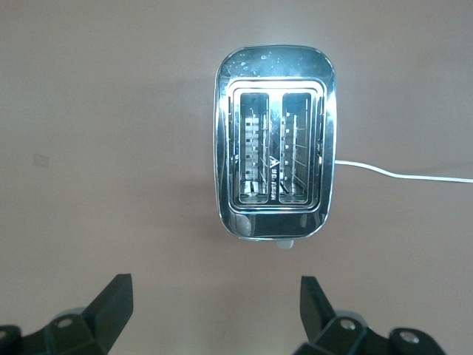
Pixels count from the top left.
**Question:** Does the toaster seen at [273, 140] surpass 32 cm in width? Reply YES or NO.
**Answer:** NO.

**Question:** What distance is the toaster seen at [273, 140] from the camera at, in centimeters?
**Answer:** 36.7 cm.

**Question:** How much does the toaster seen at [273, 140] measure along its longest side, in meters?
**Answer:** 0.246 m.

